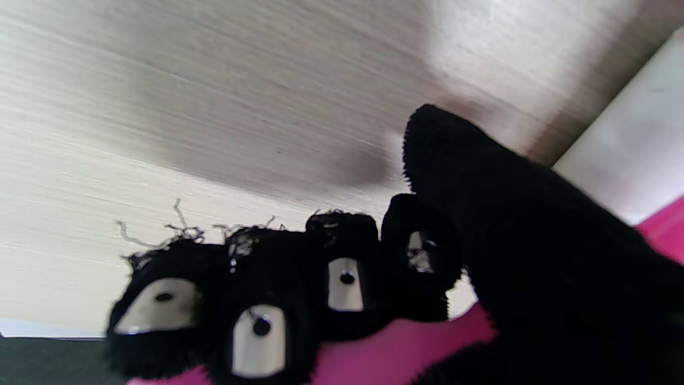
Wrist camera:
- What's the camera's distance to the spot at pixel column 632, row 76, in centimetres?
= 9.0
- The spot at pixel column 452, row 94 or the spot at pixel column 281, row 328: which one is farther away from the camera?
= spot at pixel column 452, row 94
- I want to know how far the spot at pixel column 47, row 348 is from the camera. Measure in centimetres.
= 35.8
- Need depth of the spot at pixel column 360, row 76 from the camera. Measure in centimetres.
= 8.8
